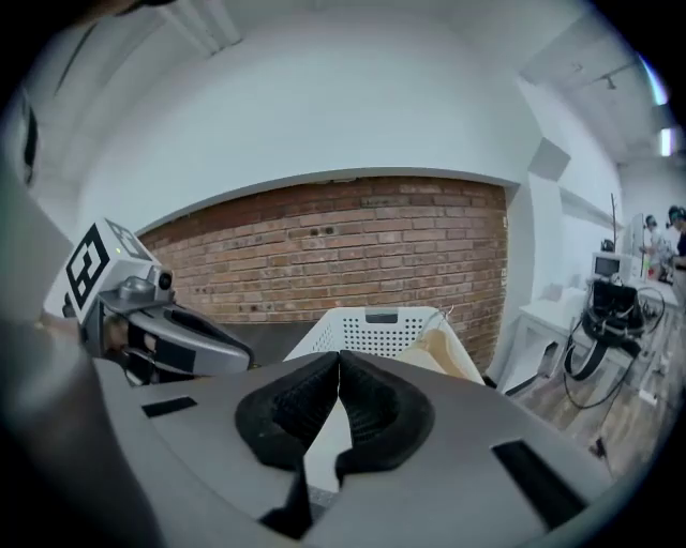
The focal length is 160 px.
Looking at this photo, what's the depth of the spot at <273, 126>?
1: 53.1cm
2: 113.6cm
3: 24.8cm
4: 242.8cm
1
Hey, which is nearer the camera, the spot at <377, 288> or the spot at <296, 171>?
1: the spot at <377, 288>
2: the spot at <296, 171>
2
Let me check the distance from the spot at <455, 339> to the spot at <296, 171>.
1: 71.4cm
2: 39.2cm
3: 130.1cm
1
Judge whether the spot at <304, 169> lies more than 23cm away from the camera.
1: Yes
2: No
1
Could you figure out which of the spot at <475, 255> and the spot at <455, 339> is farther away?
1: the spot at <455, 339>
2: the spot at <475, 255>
2
